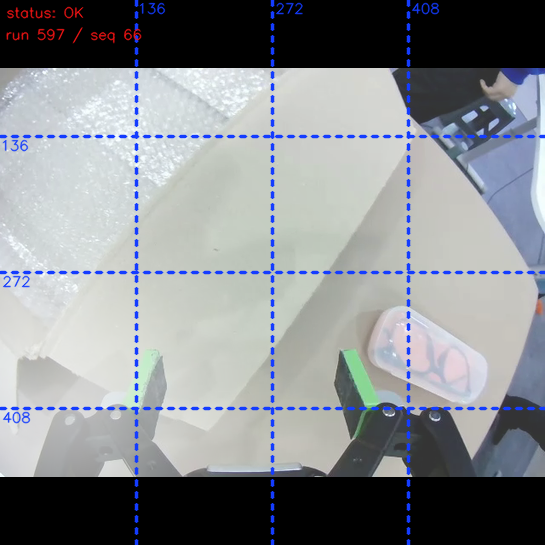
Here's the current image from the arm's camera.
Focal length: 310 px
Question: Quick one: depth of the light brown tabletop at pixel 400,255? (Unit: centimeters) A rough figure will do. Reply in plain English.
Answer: I'd estimate 29cm.

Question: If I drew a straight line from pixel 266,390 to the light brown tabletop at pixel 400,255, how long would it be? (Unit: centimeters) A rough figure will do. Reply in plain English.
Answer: About 18cm apart.

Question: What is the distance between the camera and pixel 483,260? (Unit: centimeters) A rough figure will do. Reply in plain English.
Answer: Depth: 33cm.

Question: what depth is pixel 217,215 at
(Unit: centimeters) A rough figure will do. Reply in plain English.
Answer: Roughly 17cm from the viewpoint.

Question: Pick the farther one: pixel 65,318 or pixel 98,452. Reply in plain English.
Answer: I'd go with pixel 65,318.

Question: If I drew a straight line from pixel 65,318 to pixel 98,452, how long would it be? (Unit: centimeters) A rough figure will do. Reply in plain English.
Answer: That's roughly 7cm.

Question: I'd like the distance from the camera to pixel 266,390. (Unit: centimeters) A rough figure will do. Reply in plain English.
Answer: Roughly 25cm.

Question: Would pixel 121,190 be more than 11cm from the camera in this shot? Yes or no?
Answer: Yes

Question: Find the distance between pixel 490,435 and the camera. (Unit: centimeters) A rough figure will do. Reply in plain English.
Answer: It's about 143cm away.

